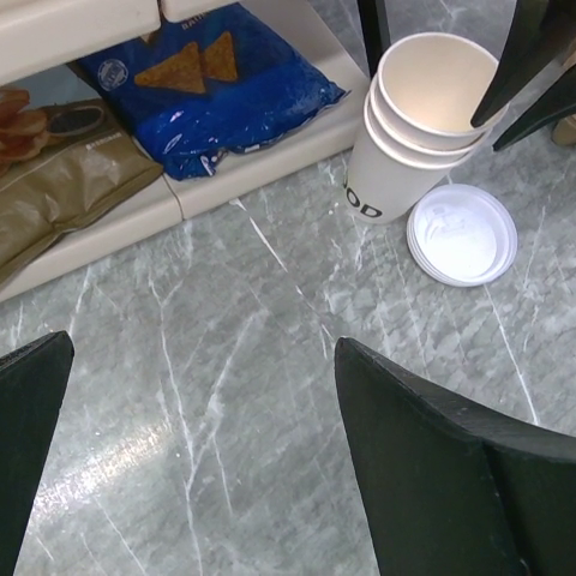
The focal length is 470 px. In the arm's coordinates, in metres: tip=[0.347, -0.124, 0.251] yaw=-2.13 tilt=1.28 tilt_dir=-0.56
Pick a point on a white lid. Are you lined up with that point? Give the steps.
White lid: pixel (462, 233)
Spot straight below the gripper: (204, 431)
Offset right in the image ≈ 0.225 m
Offset up in the image ≈ 0.172 m
Image right, in the arm's axes = (cos(yaw), sin(yaw)) = (cos(-2.13), sin(-2.13)) = (-0.531, -0.848)
Image up, in the arm's axes = (-sin(yaw), cos(yaw)) = (0.848, -0.531)
Move = offset right * image right + offset up * image up = 0.225 * (-0.531, -0.848) + 0.172 * (0.848, -0.531) = (0.026, -0.282) m
Goal = tip + move = (0.347, -0.124) + (0.026, -0.282) = (0.373, -0.406) m
Distance to move = sqrt(0.026^2 + (-0.282)^2) = 0.283 m
Lined up (within 0.02 m)? 0.283 >= 0.02, so no
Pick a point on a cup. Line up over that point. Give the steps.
Cup: pixel (435, 75)
Spot straight below the gripper: (204, 431)
Offset right in the image ≈ 0.160 m
Offset up in the image ≈ 0.235 m
Image right, in the arm's axes = (cos(yaw), sin(yaw)) = (cos(-2.13), sin(-2.13)) = (-0.531, -0.848)
Image up, in the arm's axes = (-sin(yaw), cos(yaw)) = (0.848, -0.531)
Move = offset right * image right + offset up * image up = 0.160 * (-0.531, -0.848) + 0.235 * (0.848, -0.531) = (0.114, -0.260) m
Goal = tip + move = (0.347, -0.124) + (0.114, -0.260) = (0.461, -0.384) m
Distance to move = sqrt(0.114^2 + (-0.260)^2) = 0.284 m
Lined up before the move (within 0.02 m)? 0.284 >= 0.02, so no
